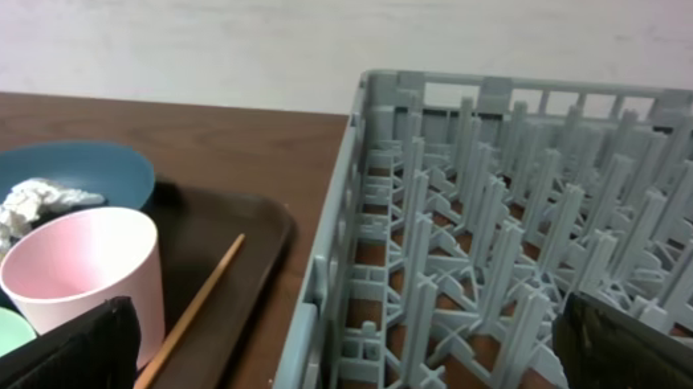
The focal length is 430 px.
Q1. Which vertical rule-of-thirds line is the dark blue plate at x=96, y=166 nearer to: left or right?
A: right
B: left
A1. B

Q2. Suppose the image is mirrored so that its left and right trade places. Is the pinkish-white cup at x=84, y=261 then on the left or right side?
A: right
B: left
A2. A

